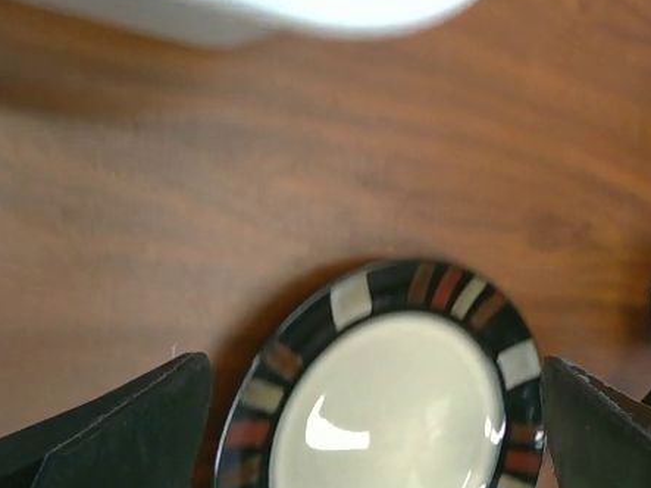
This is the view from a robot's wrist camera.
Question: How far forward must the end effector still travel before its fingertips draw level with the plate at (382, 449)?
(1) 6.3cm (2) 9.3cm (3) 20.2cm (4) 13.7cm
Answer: (1)

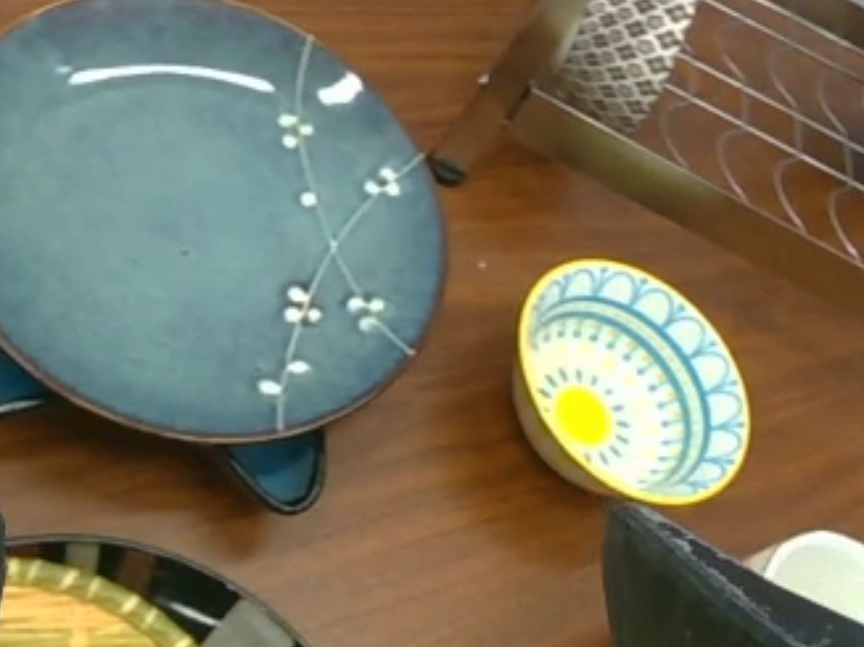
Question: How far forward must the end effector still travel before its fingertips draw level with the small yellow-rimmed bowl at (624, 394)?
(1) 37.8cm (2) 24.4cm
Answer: (2)

